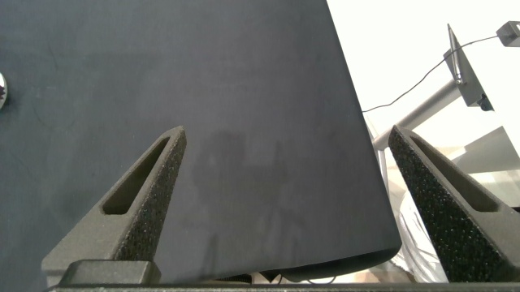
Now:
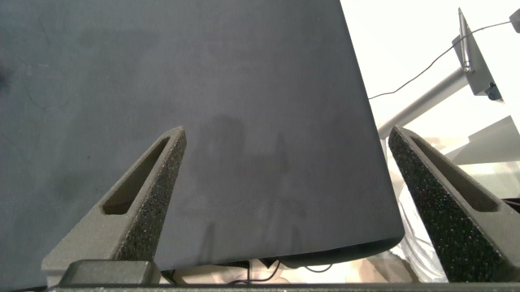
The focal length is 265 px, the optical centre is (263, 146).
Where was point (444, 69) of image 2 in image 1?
[437, 81]
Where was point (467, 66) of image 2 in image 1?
[459, 79]
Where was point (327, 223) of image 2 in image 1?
[326, 234]
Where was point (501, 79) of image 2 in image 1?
[491, 90]
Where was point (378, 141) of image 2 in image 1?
[373, 153]
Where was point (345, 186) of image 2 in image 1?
[343, 197]
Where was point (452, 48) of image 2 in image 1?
[444, 61]
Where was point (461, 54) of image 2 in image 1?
[453, 67]
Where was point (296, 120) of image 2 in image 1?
[293, 134]
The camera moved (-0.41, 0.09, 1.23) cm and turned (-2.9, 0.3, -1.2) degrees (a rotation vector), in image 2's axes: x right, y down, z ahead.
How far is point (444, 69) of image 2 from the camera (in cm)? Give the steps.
Match in image 1: (437, 81)
Lens distortion: small
Without the rotation = (437, 81) rotated by (2.9, -0.3, 1.2) degrees = (439, 71)
Shift in x = 439 - 444 = -5 px, too small to triangulate
Depth by eye ~ 60.9 cm
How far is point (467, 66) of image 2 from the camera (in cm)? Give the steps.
Match in image 1: (459, 79)
Lens distortion: small
Without the rotation = (459, 79) rotated by (2.9, -0.3, 1.2) degrees = (461, 69)
Shift in x = 461 - 467 = -6 px, too small to triangulate
Depth by eye ~ 54.4 cm
